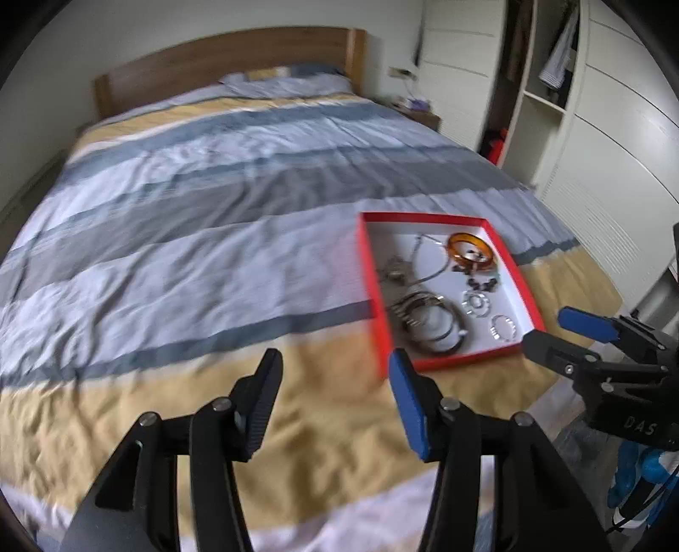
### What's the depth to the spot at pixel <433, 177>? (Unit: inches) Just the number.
19.6

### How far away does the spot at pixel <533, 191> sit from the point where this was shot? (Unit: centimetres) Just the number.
120.8

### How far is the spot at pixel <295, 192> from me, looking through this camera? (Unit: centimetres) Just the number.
42.7

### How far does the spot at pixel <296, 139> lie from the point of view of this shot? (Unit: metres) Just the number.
0.623

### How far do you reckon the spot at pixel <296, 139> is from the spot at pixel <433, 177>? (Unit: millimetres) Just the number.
377

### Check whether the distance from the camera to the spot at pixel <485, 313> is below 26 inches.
yes

